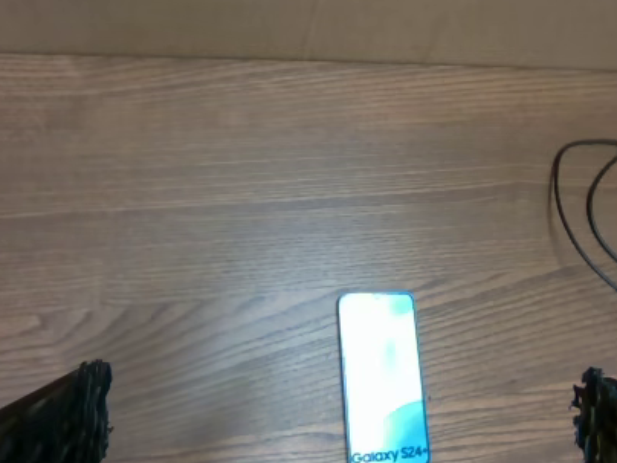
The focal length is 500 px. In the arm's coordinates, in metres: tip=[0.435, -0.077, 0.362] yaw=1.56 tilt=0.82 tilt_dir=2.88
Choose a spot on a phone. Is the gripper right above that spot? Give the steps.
Phone: at (385, 414)
Going straight down, the gripper lands at: (236, 394)
Gap right in the picture ≈ 0.133 m
Gap up in the picture ≈ -0.016 m
Picture right, in the arm's axes = (cos(yaw), sin(yaw)) = (cos(1.56), sin(1.56)) = (0.011, 1.000)
Picture up, in the arm's axes = (-sin(yaw), cos(yaw)) = (-1.000, 0.011)
Move = gap right · picture right + gap up · picture up = 0.133 · (0.011, 1.000) + (-0.016) · (-1.000, 0.011) = (0.017, 0.133) m
Goal = tip + move = (0.435, -0.077) + (0.017, 0.133) = (0.452, 0.056) m
Distance to move = √(0.017² + 0.133²) = 0.134 m
Lined up (within 0.02 m)? 0.134 ≥ 0.02, so no
